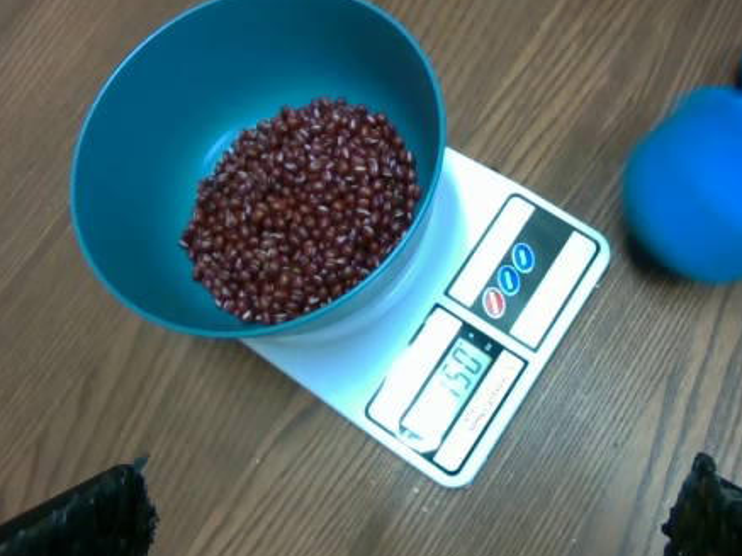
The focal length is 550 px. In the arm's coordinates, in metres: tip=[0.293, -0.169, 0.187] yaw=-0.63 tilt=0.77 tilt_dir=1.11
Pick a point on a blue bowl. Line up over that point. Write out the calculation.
Blue bowl: pixel (258, 53)
Spot straight below the gripper: (481, 484)
Error right in the image ≈ -0.104 m
Error up in the image ≈ 0.210 m
Image right, in the arm's axes = (cos(yaw), sin(yaw)) = (cos(-0.63), sin(-0.63)) = (0.808, -0.589)
Image up, in the arm's axes = (-sin(yaw), cos(yaw)) = (0.589, 0.808)
Move = error right · image right + error up · image up = -0.104 · (0.808, -0.589) + 0.210 · (0.589, 0.808) = (0.040, 0.231) m
Target = tip + move = (0.293, -0.169) + (0.040, 0.231) = (0.333, 0.062) m
Distance to move = √(0.040² + 0.231²) = 0.234 m
Lined up before moving (within 0.02 m)? 0.234 ≥ 0.02, so no
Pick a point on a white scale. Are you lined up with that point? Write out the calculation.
White scale: pixel (425, 366)
Spot straight below the gripper: (481, 484)
Error right in the image ≈ -0.025 m
Error up in the image ≈ 0.057 m
Image right, in the arm's axes = (cos(yaw), sin(yaw)) = (cos(-0.63), sin(-0.63)) = (0.808, -0.589)
Image up, in the arm's axes = (-sin(yaw), cos(yaw)) = (0.589, 0.808)
Move = error right · image right + error up · image up = -0.025 · (0.808, -0.589) + 0.057 · (0.589, 0.808) = (0.013, 0.061) m
Target = tip + move = (0.293, -0.169) + (0.013, 0.061) = (0.306, -0.108) m
Distance to move = √(0.013² + 0.061²) = 0.062 m
Lined up (within 0.02 m)? 0.062 ≥ 0.02, so no
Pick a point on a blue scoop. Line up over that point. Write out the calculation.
Blue scoop: pixel (722, 218)
Spot straight below the gripper: (481, 484)
Error right in the image ≈ 0.110 m
Error up in the image ≈ 0.110 m
Image right, in the arm's axes = (cos(yaw), sin(yaw)) = (cos(-0.63), sin(-0.63)) = (0.808, -0.589)
Image up, in the arm's axes = (-sin(yaw), cos(yaw)) = (0.589, 0.808)
Move = error right · image right + error up · image up = 0.110 · (0.808, -0.589) + 0.110 · (0.589, 0.808) = (0.154, 0.024) m
Target = tip + move = (0.293, -0.169) + (0.154, 0.024) = (0.447, -0.145) m
Distance to move = √(0.154² + 0.024²) = 0.156 m
Lined up before moving (within 0.02 m)? 0.156 ≥ 0.02, so no
